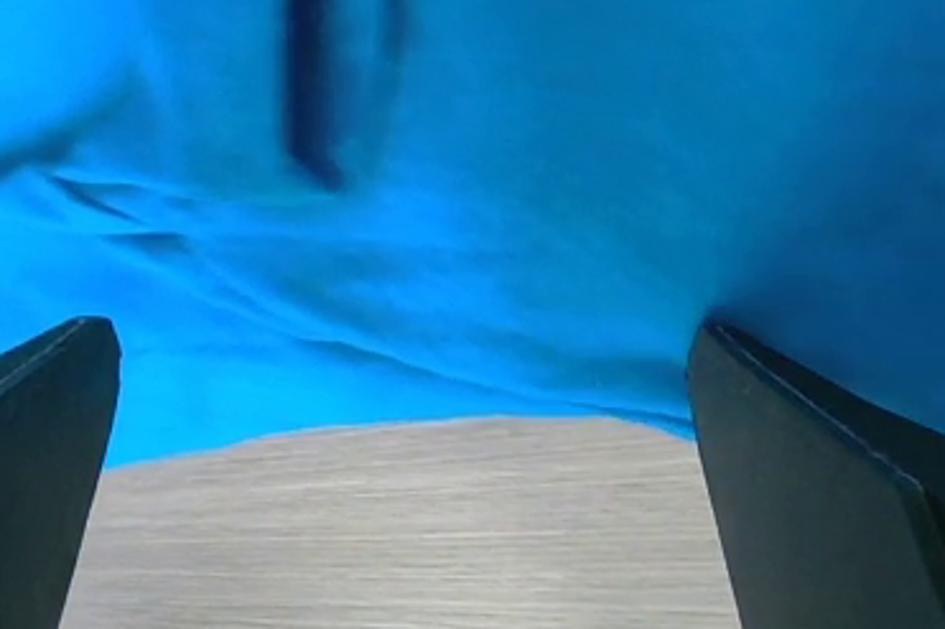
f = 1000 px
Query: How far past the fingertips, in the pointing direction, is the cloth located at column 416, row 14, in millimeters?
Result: 38 mm.
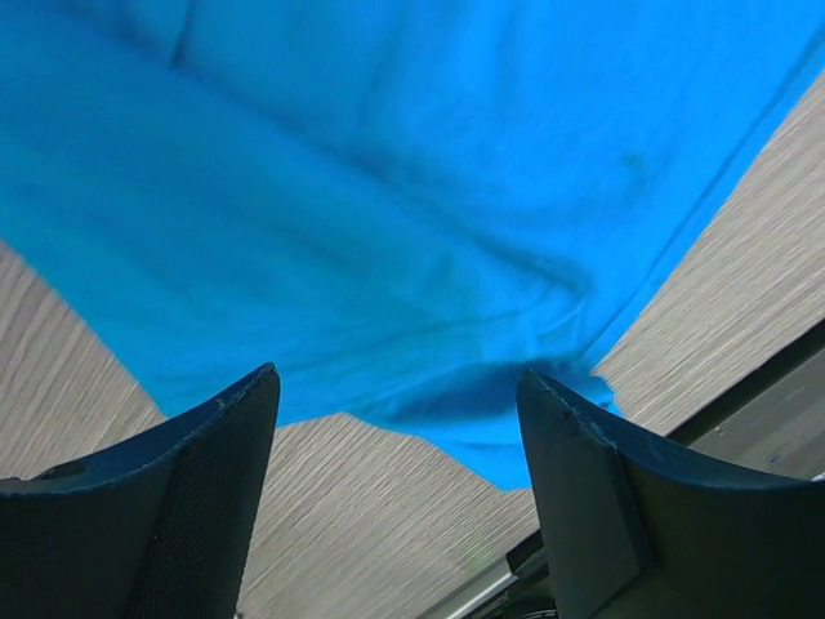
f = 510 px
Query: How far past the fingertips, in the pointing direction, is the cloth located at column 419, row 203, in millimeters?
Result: 52 mm.
